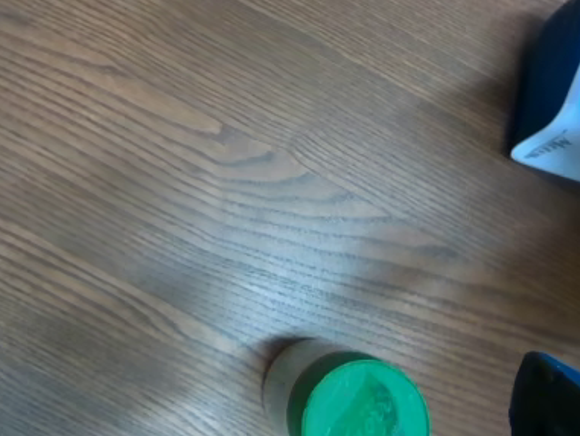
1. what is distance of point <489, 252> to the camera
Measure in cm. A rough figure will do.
37
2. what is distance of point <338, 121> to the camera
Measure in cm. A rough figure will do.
36
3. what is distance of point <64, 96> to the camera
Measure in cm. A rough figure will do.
31
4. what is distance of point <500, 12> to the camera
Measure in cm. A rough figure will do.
40
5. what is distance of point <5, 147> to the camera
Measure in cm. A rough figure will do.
29
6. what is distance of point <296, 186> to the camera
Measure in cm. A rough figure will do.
34
